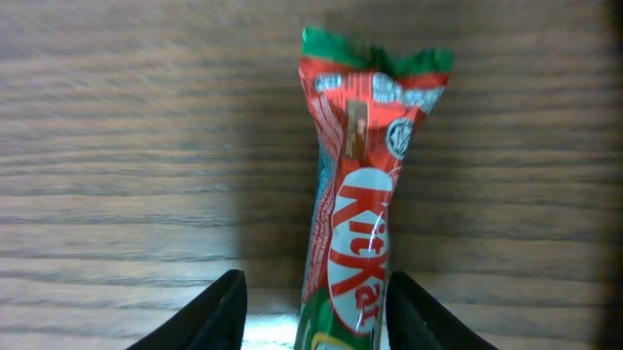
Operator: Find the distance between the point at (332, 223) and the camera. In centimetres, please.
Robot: 7.8
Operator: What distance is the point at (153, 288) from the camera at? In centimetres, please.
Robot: 10.9
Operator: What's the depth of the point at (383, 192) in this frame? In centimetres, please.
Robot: 7.6
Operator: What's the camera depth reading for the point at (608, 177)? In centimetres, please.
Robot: 9.9
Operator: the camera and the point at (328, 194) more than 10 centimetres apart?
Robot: nope
